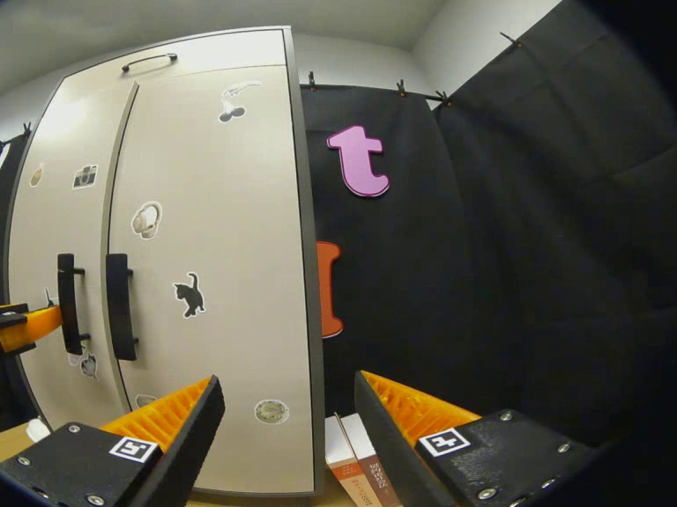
> What's the camera depth reading for the cabinet at [211, 272] (inches)?
12.0
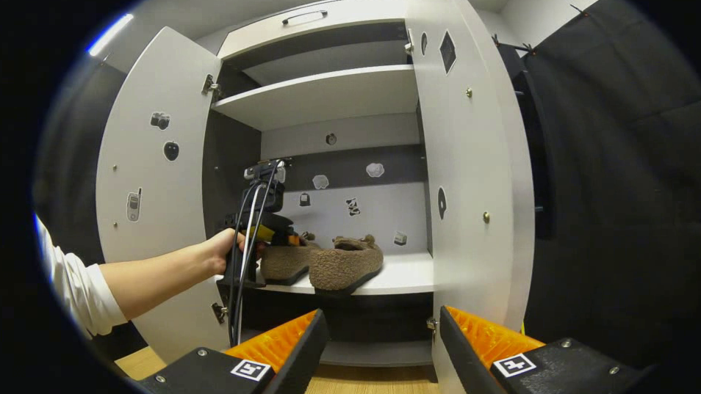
> What's the camera depth reading for the higher shelf at [320, 95] (inches)?
19.8
